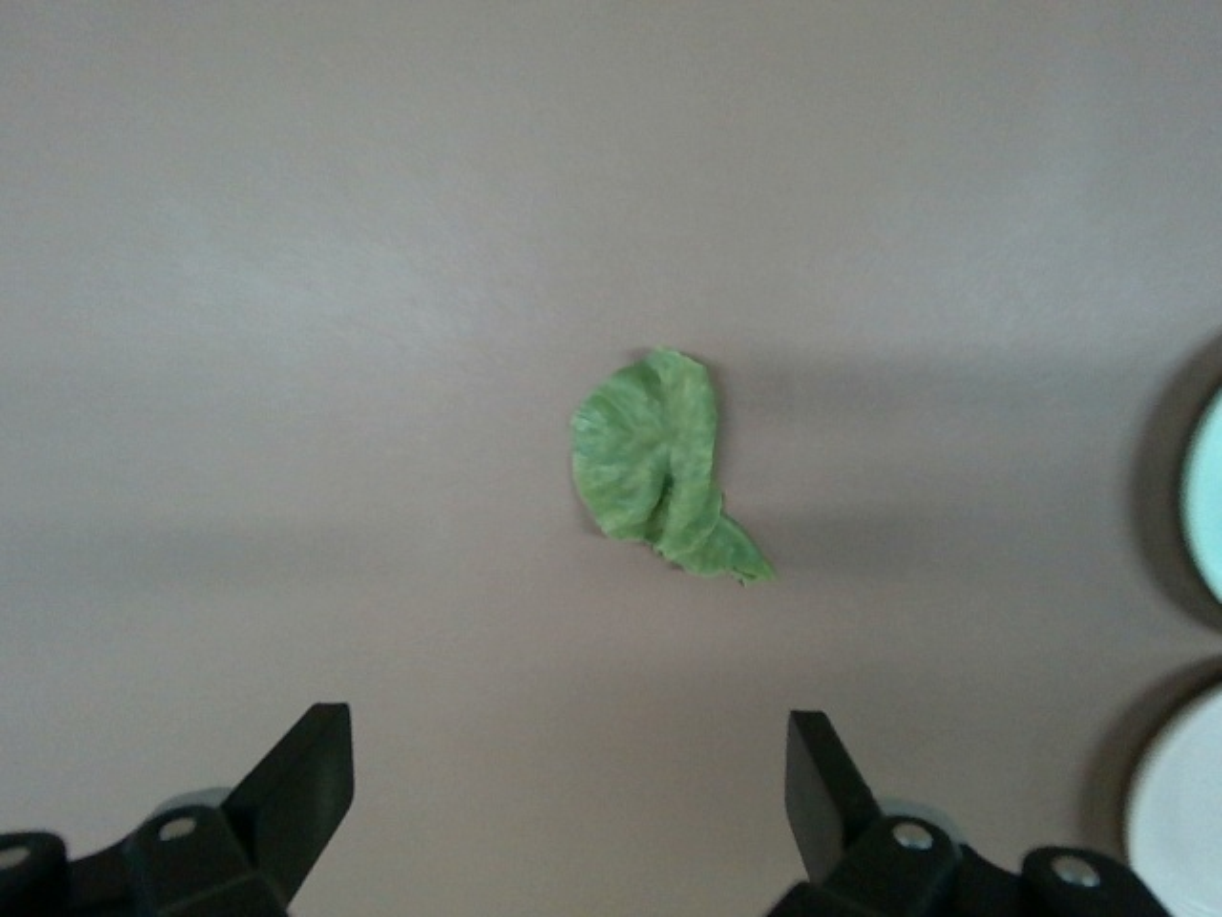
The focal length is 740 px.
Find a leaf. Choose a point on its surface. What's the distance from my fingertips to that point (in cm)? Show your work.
Where the fingertips would meet: pixel (570, 746), depth ≈ 16.4 cm
Leaf: pixel (646, 425), depth ≈ 39.5 cm
Ahead = object depth − fingertip depth = 39.5 − 16.4 = 23.1 cm
Right of the fingertips ≈ 2.6 cm
Down from the fingertips ≈ -8.4 cm
Total distance = √(ahead² + right² + down²) = √(23.1² + 2.6² + (-8.4)²) = 24.7 cm
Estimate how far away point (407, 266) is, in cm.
38.8
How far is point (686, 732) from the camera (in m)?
0.43
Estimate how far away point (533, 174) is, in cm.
38.1
